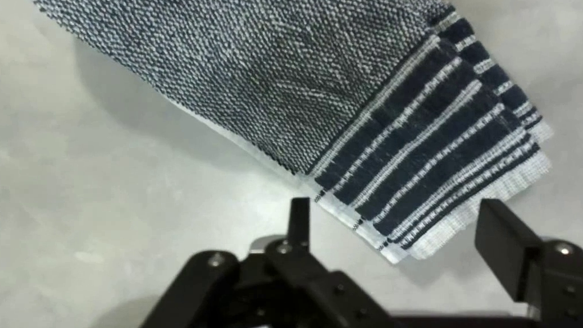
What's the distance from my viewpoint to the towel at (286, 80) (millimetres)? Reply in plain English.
The distance from the camera to the towel at (286, 80) comes out to 282mm.
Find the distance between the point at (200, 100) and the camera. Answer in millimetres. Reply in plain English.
From the viewpoint of this photo, the point at (200, 100) is 287mm away.
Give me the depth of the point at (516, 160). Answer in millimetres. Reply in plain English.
The point at (516, 160) appears at a camera distance of 286mm.
